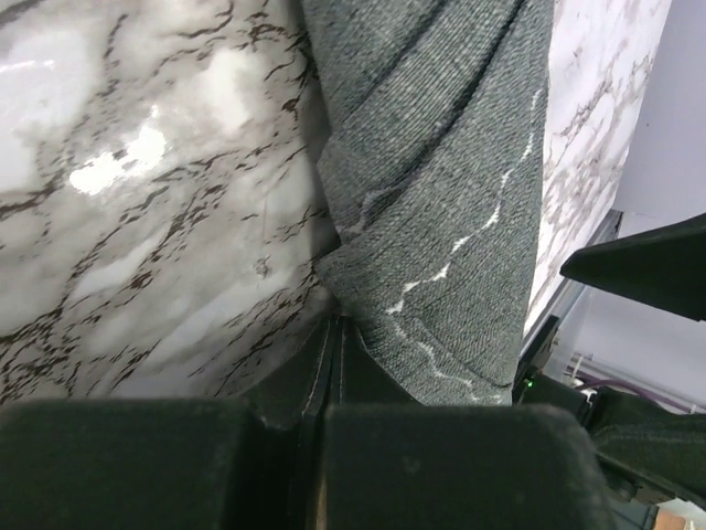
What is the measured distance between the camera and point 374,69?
9.0 centimetres

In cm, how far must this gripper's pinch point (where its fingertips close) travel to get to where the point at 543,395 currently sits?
35.4

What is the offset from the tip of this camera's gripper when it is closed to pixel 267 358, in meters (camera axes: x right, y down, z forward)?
(-0.021, 0.009, -0.014)

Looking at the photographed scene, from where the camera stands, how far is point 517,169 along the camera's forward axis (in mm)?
107

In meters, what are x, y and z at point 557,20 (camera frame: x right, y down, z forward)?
(0.101, -0.125, 0.213)

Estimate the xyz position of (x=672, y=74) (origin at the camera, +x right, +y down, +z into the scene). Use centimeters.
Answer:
(33.1, -20.5, 44.7)

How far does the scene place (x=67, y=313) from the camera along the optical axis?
8.4 centimetres

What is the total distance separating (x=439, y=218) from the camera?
103 mm

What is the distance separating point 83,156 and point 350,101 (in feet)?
0.177

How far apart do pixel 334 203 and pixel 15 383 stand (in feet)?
0.255

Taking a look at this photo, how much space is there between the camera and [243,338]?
123mm

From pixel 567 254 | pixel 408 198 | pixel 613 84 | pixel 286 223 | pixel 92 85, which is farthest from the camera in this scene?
pixel 567 254

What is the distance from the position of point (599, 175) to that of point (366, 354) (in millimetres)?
415

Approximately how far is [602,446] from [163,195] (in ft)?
0.441

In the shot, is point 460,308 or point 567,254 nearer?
point 460,308

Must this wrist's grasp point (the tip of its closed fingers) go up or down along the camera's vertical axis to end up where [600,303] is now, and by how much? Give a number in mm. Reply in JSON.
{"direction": "down", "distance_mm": 33}

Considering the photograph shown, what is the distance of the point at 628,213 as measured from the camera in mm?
575

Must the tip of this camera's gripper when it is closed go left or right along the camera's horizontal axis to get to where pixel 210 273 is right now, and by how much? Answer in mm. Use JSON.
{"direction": "left", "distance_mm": 30}

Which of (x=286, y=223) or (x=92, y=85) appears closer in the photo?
(x=92, y=85)

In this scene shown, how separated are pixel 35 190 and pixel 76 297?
0.022 meters

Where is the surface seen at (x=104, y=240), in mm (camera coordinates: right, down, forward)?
(-49, -6, 84)

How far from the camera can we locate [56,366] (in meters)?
0.086

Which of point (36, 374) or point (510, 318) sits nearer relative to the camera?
point (36, 374)

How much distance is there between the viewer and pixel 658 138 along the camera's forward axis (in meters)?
0.492

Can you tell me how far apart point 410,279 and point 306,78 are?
5.7 cm

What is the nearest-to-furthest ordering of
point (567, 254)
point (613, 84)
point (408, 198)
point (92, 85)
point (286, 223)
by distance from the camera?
point (92, 85) → point (408, 198) → point (286, 223) → point (613, 84) → point (567, 254)

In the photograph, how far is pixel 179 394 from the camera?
0.369 ft
